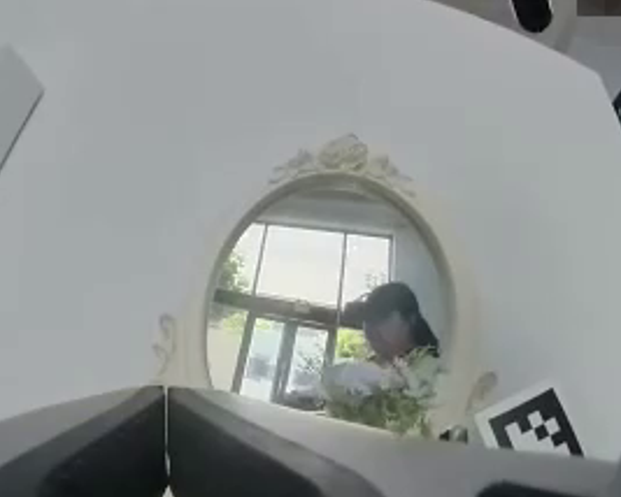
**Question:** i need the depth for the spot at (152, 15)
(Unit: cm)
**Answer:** roughly 112.8 centimetres

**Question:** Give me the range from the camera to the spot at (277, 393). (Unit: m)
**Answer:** roughly 0.647 metres

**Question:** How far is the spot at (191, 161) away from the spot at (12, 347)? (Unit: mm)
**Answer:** roughly 661 millimetres

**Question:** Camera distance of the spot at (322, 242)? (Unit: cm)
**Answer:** roughly 76.2 centimetres

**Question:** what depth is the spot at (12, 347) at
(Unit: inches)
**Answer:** roughly 24.5 inches

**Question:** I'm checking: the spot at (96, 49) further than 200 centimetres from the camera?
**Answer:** no

